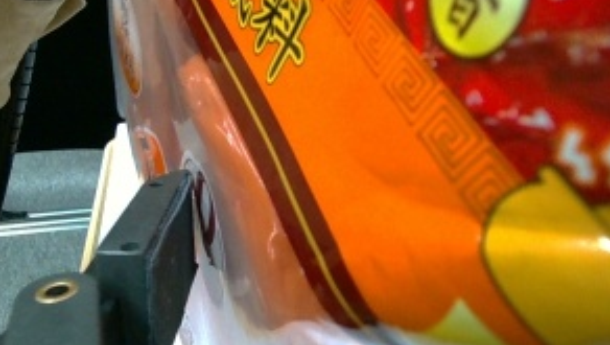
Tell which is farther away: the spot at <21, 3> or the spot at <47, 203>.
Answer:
the spot at <47, 203>
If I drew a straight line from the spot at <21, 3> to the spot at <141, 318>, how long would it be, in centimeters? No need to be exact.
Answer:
19cm
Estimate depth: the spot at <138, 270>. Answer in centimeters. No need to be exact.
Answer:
7cm
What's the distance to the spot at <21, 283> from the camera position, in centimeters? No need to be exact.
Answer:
107cm
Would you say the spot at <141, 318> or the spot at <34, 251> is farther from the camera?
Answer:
the spot at <34, 251>
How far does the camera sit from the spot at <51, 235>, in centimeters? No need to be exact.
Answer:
121cm
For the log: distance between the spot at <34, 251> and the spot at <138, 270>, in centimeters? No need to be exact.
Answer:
131cm
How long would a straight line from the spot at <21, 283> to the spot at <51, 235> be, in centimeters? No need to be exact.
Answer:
17cm
